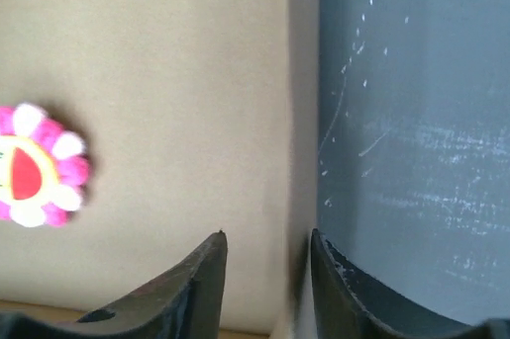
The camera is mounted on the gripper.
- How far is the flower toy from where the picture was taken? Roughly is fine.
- 19 cm or so.
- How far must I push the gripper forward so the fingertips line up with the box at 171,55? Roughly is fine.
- Around 9 cm forward.
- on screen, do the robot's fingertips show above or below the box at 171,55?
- In the picture, the robot's fingertips are below the box at 171,55.
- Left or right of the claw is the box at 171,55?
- From what I can see, left.
